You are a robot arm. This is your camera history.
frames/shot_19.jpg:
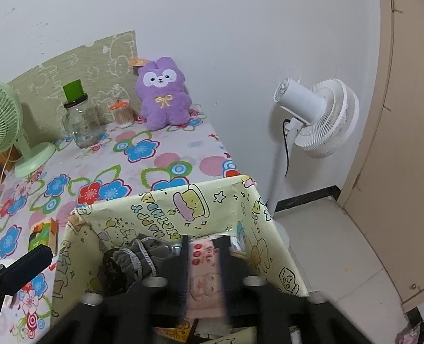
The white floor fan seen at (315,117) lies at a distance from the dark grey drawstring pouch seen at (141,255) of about sixty-two centimetres.
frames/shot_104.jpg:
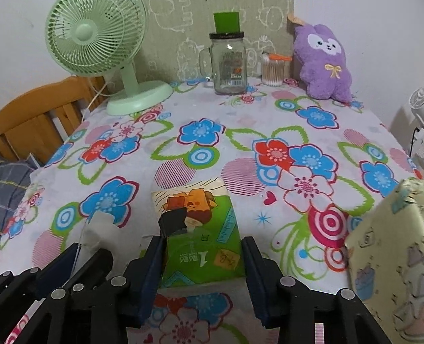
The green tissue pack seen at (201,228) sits eleven centimetres from the camera.
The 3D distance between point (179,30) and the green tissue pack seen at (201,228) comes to fifty-four centimetres.
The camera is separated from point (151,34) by forty-six centimetres.
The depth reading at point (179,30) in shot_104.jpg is forty-five centimetres.
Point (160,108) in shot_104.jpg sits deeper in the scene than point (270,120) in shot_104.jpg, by eight centimetres.
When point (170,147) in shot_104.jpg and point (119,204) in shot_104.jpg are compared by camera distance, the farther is point (170,147) in shot_104.jpg.
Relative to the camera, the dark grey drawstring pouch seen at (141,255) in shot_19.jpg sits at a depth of seventeen centimetres.
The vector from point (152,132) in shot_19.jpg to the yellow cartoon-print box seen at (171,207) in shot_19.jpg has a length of thirty-six centimetres.
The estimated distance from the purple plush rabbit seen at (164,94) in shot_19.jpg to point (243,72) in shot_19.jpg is thirty centimetres.
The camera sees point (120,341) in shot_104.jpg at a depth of four centimetres.
